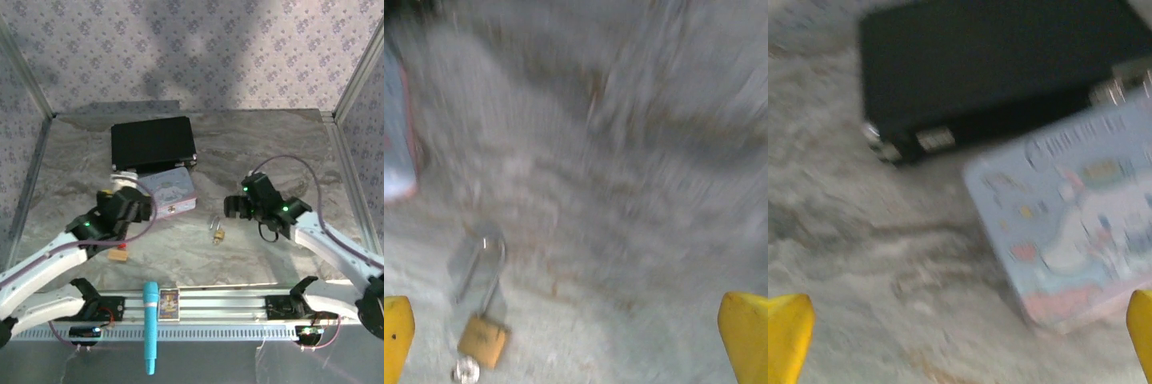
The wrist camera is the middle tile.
Which gripper-frame move puts the fingers right at the key @ (467, 370)?
To bring the fingertips to the key @ (467, 370), the gripper must move 69 millimetres to the left, 134 millimetres down and 75 millimetres forward.
